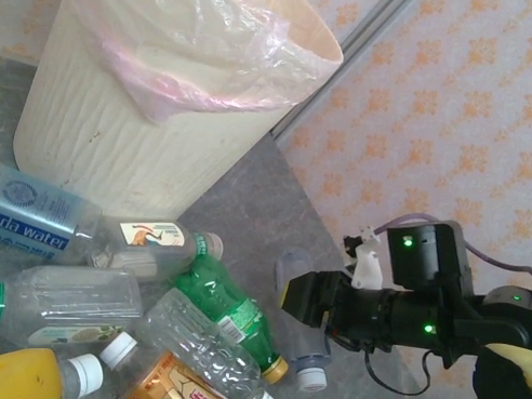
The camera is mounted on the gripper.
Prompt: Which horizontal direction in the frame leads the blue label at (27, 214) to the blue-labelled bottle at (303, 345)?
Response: right

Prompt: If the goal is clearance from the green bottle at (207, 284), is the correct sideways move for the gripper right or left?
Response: right

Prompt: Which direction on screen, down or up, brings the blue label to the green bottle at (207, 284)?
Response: down

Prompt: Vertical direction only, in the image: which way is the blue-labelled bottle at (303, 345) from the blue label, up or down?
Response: down

